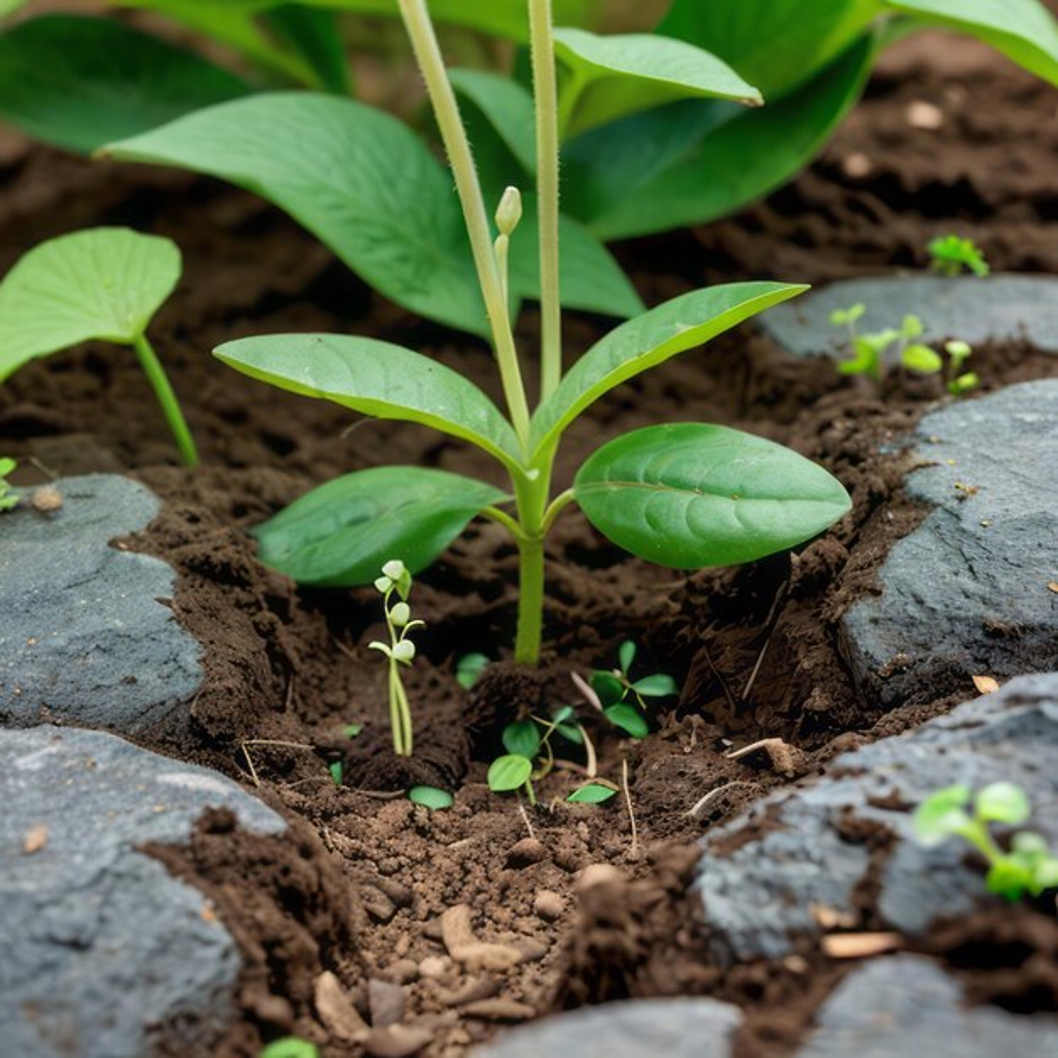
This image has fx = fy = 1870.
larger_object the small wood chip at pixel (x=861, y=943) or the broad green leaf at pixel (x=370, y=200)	broad green leaf
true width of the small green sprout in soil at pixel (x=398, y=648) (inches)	0.4
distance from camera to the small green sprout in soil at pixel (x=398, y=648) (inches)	17.2
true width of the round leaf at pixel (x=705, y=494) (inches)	1.3
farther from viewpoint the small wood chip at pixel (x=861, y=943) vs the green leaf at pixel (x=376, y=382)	green leaf
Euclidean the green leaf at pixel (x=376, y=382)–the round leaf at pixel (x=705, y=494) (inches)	3.1
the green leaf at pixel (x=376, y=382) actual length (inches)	2.7
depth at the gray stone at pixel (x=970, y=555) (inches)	17.0
